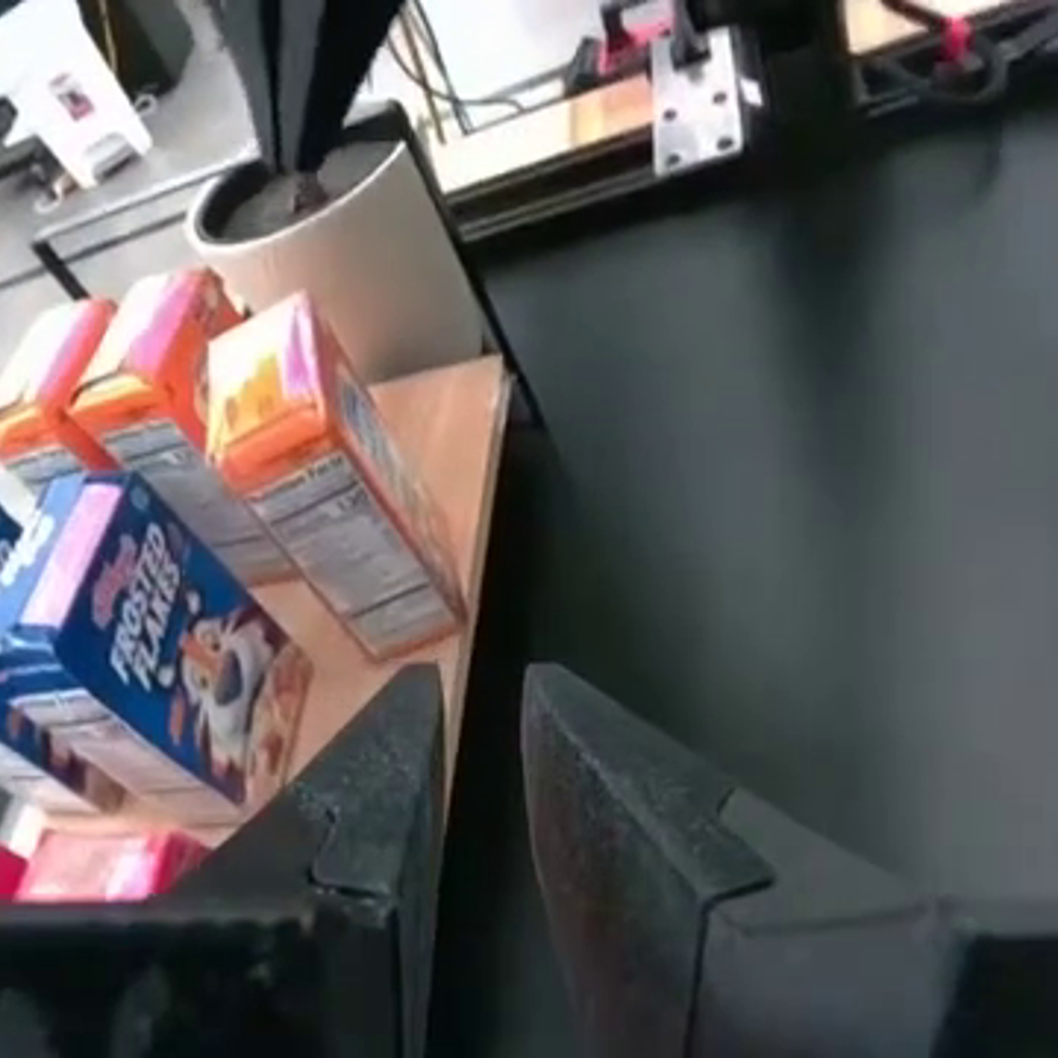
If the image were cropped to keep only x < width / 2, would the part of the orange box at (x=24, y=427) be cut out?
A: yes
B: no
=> B
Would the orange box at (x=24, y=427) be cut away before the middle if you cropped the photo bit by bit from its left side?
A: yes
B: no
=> A
